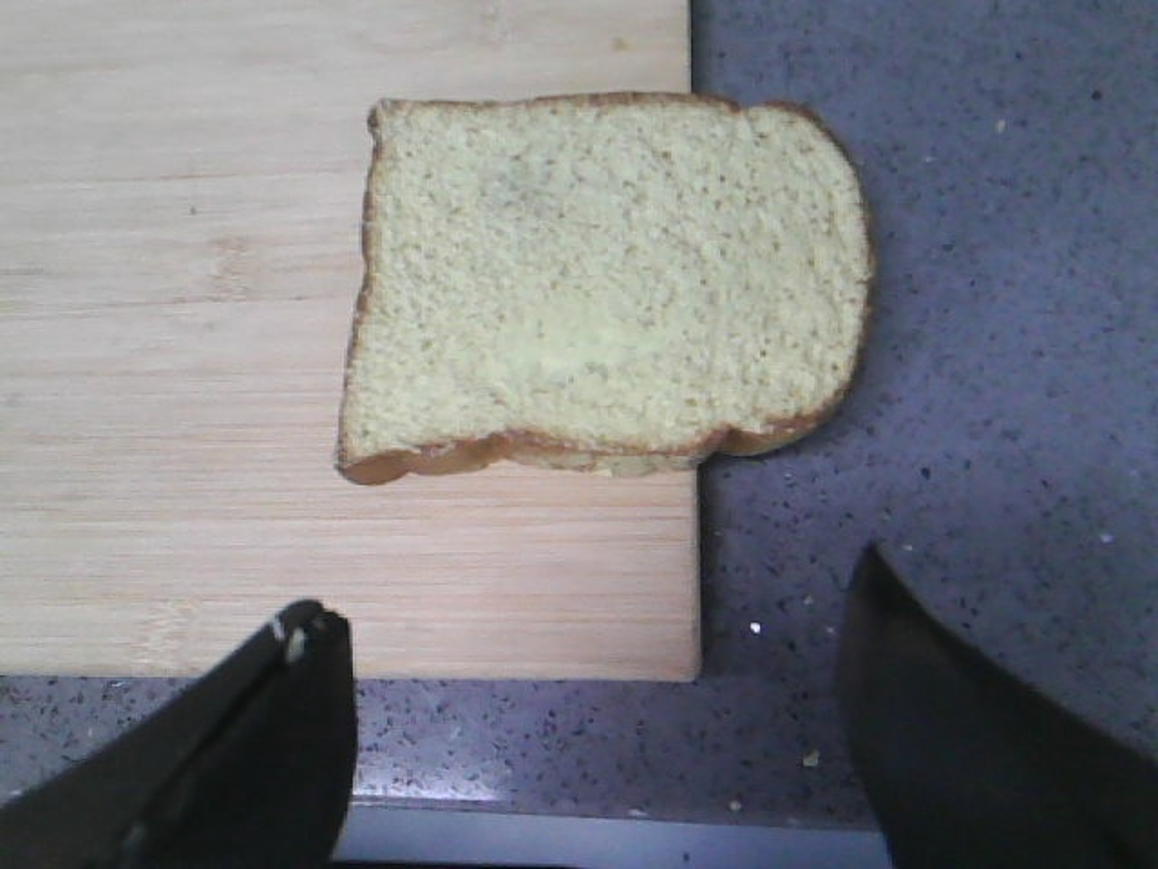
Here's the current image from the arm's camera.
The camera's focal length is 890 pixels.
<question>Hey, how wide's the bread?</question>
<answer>It's about 14 centimeters across.</answer>
